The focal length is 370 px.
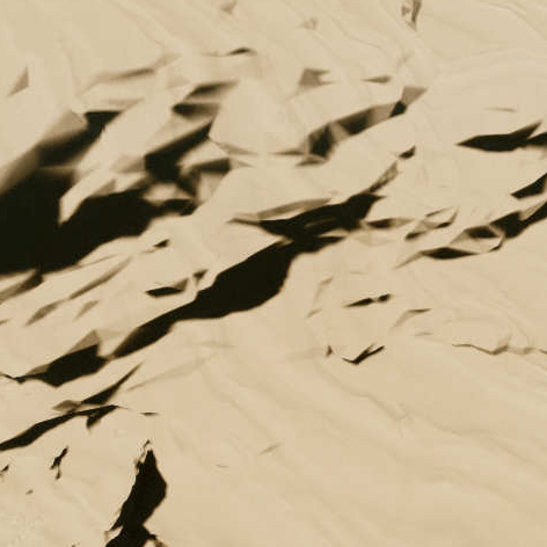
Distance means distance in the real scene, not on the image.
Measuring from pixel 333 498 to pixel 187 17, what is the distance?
1364 centimetres

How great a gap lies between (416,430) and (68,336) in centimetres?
1086

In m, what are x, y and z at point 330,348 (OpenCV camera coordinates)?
(1.95, 2.52, 12.69)

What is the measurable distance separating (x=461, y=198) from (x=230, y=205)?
703cm

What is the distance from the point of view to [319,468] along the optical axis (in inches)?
450

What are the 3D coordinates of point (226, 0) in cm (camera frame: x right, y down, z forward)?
(-129, -753, 998)

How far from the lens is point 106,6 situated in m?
8.88

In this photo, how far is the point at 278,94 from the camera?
31.7 ft

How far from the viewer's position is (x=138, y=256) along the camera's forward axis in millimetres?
11312

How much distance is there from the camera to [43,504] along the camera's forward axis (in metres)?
13.0

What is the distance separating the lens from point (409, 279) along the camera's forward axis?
1202 cm

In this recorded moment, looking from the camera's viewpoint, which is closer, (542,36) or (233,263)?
(233,263)

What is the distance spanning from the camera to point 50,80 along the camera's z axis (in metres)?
8.73

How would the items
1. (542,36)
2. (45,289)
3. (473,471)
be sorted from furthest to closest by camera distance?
(542,36) → (45,289) → (473,471)

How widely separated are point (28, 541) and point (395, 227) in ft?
49.6

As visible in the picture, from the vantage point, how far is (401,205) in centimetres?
1089

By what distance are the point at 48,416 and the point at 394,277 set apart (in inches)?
508

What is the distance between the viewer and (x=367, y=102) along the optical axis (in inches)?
420

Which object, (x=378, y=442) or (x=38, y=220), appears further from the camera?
(x=378, y=442)

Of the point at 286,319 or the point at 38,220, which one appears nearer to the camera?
the point at 38,220

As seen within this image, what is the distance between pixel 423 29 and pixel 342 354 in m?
11.8

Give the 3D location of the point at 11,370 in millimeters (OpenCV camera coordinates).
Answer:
(-8077, 2956, 11570)

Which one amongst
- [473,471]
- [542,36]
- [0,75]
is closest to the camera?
[0,75]
